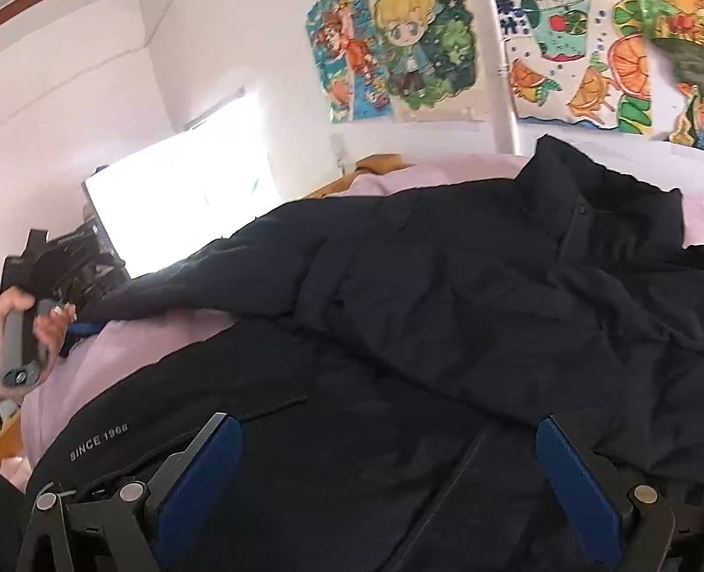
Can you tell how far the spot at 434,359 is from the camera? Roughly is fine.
Somewhere near 253 mm.
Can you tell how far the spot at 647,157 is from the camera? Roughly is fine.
Close to 413 mm.
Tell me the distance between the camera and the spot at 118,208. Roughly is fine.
Close to 1451 mm.
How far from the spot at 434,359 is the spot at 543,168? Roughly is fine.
~278 mm
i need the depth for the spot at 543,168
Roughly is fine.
I'd estimate 360 mm.
